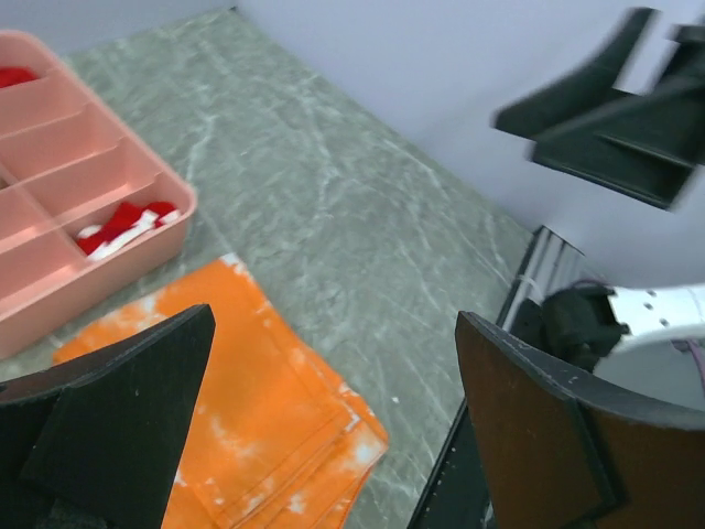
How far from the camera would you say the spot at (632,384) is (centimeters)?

From the viewpoint of this photo, the spot at (632,384) is 65.3 centimeters away.

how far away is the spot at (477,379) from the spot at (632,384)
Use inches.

The vector from the spot at (632,384) to the spot at (477,379) has a length of 26.6 inches.

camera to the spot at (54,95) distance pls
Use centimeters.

In this image, the depth of the spot at (54,95) is roughly 48.6 centimeters.

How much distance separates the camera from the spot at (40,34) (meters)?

From the viewpoint of this photo, the spot at (40,34) is 0.552 meters away.

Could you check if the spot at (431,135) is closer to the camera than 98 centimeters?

yes

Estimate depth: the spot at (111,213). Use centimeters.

The spot at (111,213) has a depth from the camera of 43.1 centimeters.

